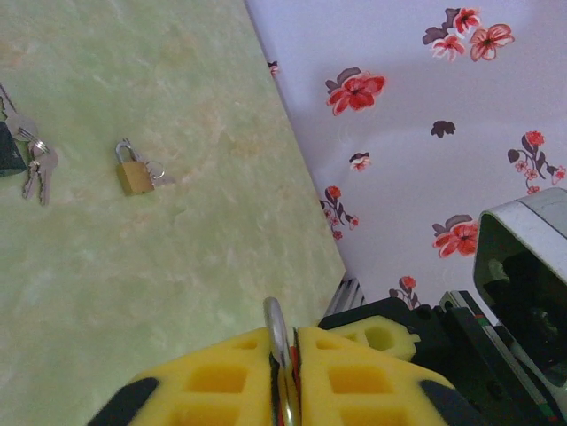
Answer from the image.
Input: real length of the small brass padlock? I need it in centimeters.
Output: Around 4.4 centimeters, longest side.
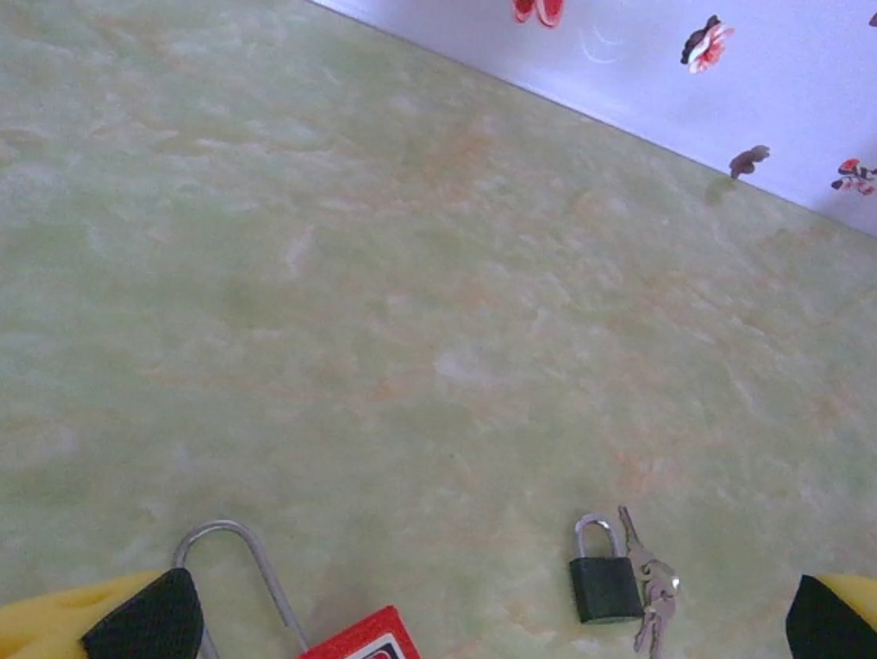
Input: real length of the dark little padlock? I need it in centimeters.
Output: Around 5.5 centimeters, longest side.
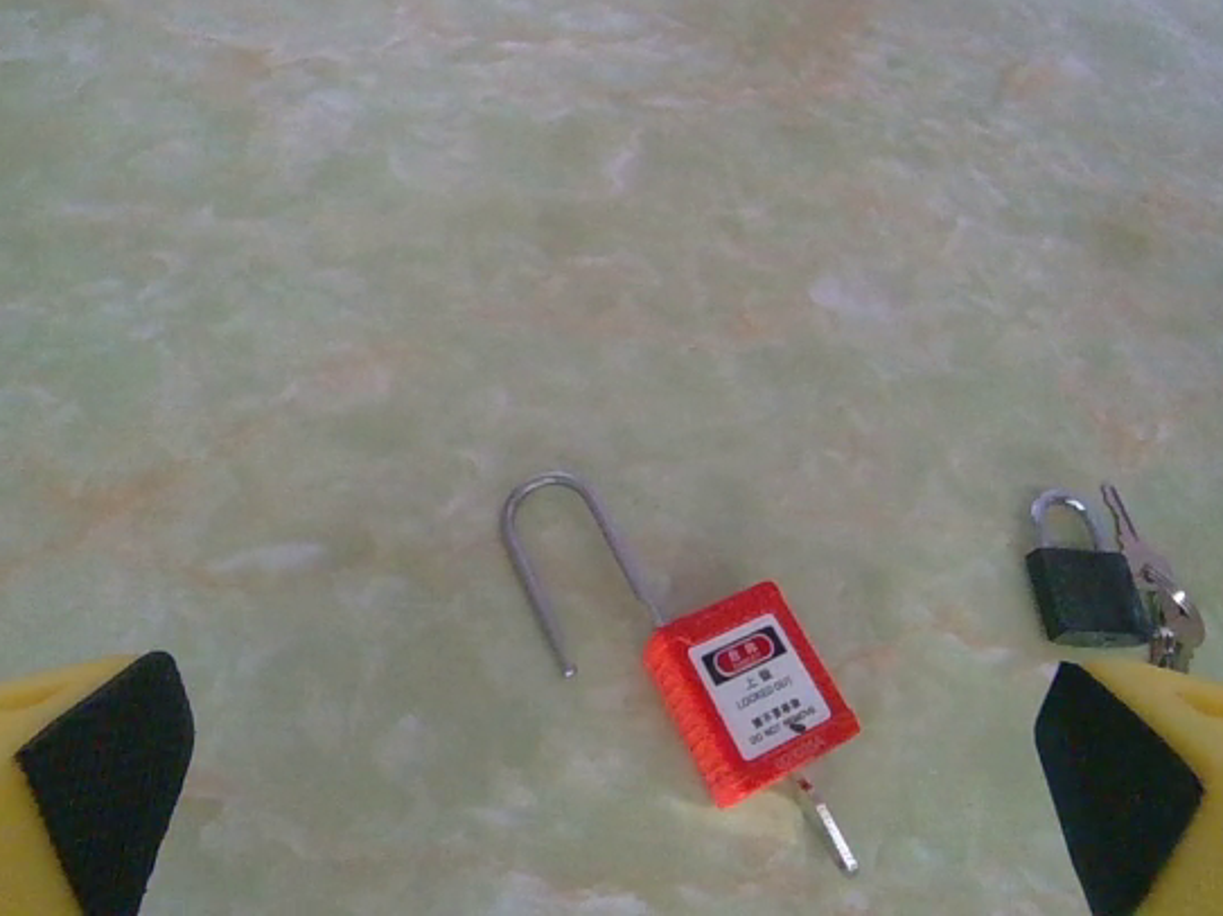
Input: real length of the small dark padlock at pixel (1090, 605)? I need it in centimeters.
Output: Around 5.4 centimeters, longest side.
